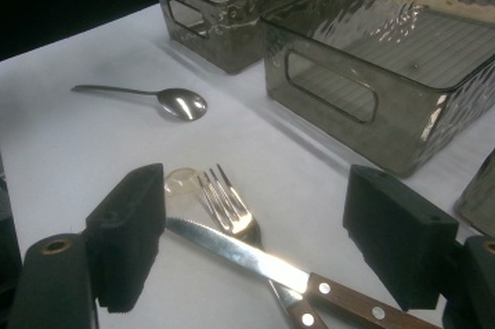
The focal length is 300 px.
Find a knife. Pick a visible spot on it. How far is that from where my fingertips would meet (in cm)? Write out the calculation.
Where the fingertips would meet: pixel (251, 180), depth ≈ 11.2 cm
Knife: pixel (365, 310), depth ≈ 15.1 cm
Ahead = object depth − fingertip depth = 15.1 − 11.2 = 3.9 cm
Right of the fingertips ≈ 6.1 cm
Down from the fingertips ≈ 6.8 cm
Total distance = √(ahead² + right² + down²) = √(3.9² + 6.1² + 6.8²) = 9.9 cm
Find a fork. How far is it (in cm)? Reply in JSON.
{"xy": [232, 216], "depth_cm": 21.1}
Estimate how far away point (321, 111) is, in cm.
24.0
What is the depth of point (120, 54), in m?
0.398
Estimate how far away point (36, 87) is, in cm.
37.2
